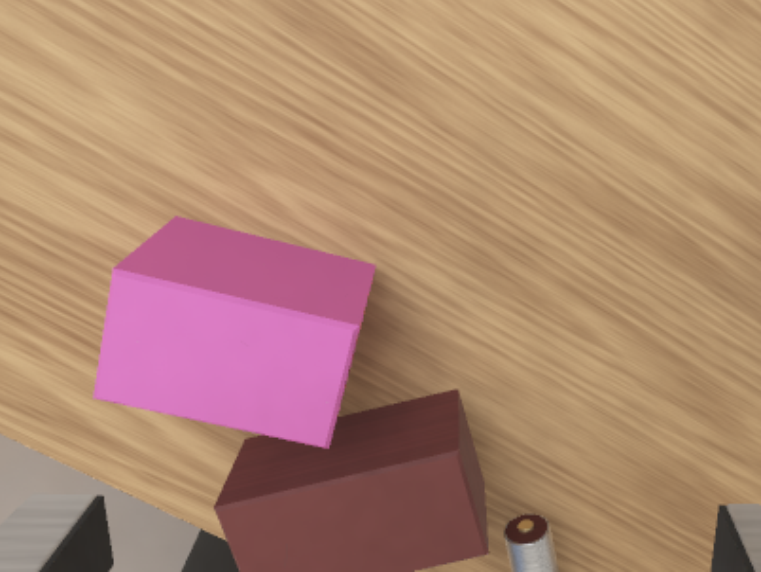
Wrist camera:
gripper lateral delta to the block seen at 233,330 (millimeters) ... 46 to the left
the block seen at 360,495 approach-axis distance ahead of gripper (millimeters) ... 77
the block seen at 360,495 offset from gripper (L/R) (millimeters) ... 22 to the left
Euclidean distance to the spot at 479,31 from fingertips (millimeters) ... 130
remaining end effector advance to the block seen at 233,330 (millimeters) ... 67
